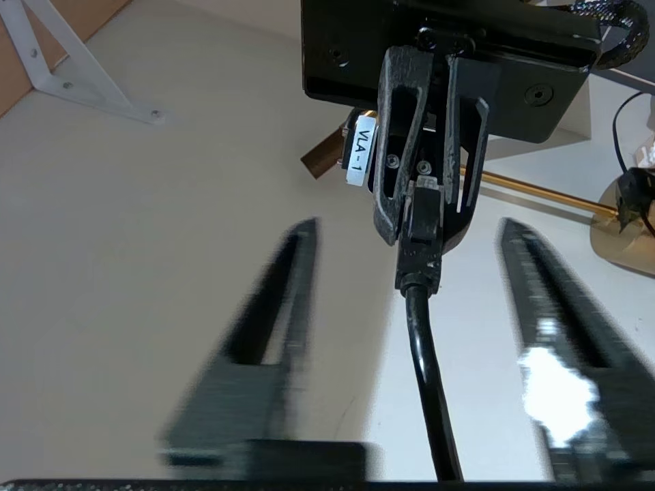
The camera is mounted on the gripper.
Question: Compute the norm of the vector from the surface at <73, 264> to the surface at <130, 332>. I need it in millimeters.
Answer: 100

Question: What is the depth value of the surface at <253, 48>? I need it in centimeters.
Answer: 70.5

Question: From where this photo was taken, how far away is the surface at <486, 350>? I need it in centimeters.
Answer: 47.4

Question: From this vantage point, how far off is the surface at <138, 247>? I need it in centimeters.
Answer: 49.1

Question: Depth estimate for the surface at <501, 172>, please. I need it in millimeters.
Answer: 644

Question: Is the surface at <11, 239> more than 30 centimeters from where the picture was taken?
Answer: Yes.

